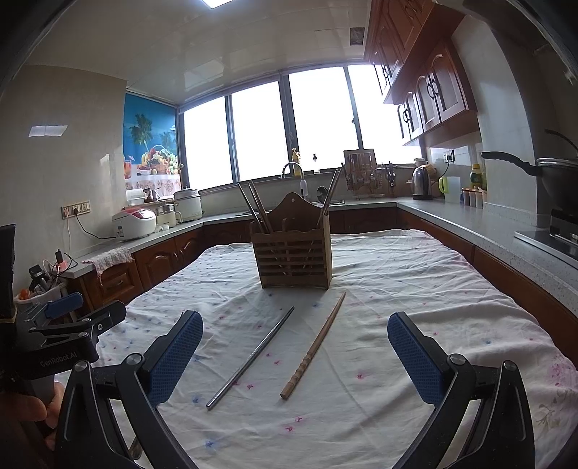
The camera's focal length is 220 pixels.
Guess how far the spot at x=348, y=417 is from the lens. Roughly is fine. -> 150 millimeters
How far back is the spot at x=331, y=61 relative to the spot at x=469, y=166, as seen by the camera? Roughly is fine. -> 608 millimeters
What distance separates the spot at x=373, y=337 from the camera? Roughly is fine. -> 256 millimeters
